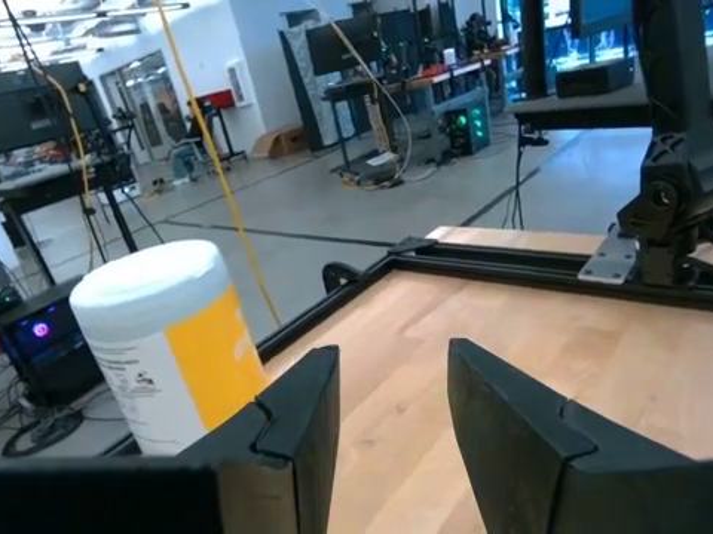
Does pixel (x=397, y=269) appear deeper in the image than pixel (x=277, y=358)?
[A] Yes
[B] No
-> A
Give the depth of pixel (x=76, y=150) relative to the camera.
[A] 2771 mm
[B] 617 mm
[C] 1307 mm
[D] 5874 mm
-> A
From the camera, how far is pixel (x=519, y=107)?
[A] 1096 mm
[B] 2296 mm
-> A
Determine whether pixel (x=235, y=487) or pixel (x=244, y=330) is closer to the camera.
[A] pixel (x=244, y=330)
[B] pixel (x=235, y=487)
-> B
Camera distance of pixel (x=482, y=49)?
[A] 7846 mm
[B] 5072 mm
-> B
